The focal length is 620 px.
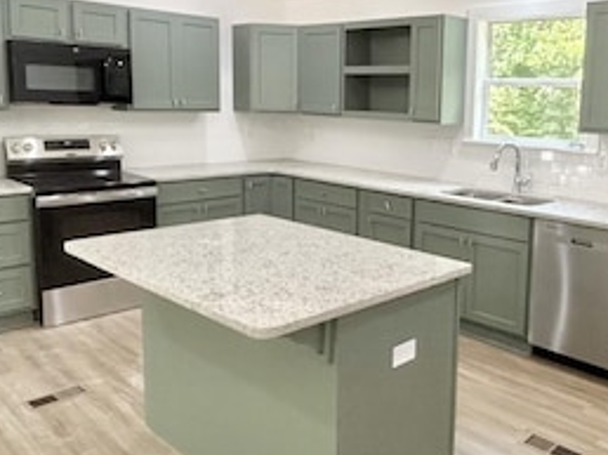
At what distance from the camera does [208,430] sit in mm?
2655

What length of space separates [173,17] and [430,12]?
2048 millimetres

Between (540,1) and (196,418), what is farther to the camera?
(540,1)

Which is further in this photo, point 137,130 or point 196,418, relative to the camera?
point 137,130

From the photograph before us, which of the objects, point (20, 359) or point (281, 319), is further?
point (20, 359)

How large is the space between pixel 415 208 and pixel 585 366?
153cm

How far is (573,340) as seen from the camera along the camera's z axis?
3.38 m

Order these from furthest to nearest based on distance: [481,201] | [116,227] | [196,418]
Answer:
[116,227]
[481,201]
[196,418]

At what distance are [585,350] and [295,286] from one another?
6.98ft

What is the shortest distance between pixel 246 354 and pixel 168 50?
346cm

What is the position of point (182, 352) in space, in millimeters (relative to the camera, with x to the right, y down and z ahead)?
(-463, 509, 2743)

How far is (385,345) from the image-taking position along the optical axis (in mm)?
2149

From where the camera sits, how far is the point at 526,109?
419cm

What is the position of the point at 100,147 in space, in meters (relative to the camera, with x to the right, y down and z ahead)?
(-1.49, -0.63, 5.12)

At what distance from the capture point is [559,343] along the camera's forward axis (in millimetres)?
3460

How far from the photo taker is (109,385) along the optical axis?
3.61 meters

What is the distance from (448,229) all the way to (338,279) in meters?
2.13

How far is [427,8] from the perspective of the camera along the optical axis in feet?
15.6

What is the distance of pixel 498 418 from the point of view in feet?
9.90

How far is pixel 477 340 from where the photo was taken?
4034 millimetres

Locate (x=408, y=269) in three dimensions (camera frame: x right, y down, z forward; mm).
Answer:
(401, 150, 2234)

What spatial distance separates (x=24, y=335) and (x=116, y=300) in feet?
1.96

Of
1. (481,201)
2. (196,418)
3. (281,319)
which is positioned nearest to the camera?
(281,319)
